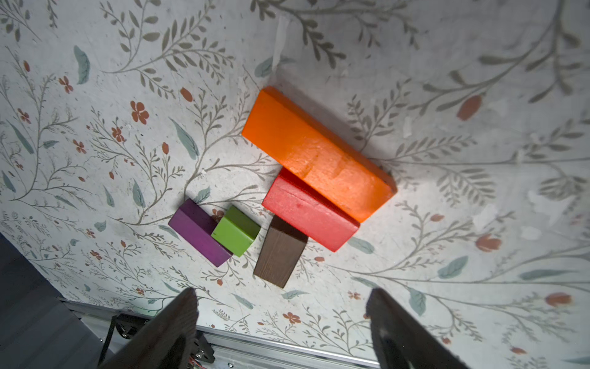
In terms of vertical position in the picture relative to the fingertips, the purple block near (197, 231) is further up.
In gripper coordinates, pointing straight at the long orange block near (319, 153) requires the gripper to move up.
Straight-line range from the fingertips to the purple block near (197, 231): 11.3 centimetres.
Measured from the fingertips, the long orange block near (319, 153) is 7.0 centimetres away.
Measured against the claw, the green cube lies left.
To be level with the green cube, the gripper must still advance 6.6 centimetres.
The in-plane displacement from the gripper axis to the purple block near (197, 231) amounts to 7.7 centimetres left and 2.8 centimetres down.
